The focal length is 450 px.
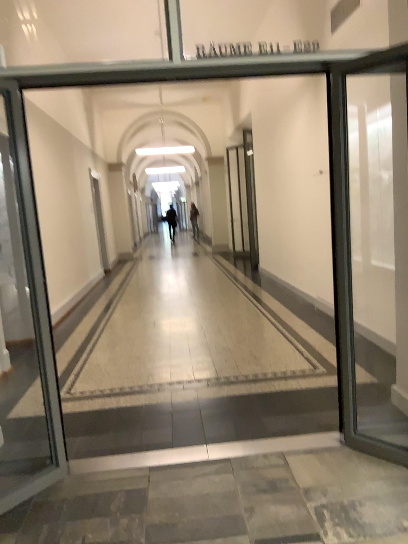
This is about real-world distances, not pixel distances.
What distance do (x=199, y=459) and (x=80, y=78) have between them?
2.18 m

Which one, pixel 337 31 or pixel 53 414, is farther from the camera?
pixel 337 31

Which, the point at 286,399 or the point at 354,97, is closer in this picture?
the point at 286,399

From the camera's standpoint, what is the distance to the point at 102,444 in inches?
111

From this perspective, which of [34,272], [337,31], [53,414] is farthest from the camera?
[337,31]

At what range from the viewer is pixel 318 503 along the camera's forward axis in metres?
2.13

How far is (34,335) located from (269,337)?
2.81 meters

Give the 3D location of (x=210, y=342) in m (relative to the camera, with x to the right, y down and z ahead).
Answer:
(0.06, 0.74, 4.69)

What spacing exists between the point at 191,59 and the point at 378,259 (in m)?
2.78

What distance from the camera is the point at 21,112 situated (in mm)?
2254

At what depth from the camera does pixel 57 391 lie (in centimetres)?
260

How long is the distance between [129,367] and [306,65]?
2904 mm

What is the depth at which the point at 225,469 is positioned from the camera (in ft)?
8.09

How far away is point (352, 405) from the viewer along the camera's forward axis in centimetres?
258

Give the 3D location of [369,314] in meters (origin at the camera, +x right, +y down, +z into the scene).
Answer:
(1.63, 0.44, 4.50)

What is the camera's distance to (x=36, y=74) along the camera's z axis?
91.9 inches

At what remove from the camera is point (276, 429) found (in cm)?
284

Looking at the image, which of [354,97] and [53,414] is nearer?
[53,414]

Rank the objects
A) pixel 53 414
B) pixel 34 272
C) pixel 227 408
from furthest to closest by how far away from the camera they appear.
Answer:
pixel 227 408, pixel 53 414, pixel 34 272

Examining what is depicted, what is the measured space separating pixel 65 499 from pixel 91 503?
0.15 metres

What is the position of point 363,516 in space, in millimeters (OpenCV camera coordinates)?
(709, 1099, 2029)

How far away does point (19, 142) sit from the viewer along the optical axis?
2242 millimetres

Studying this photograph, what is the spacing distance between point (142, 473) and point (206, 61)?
2234mm
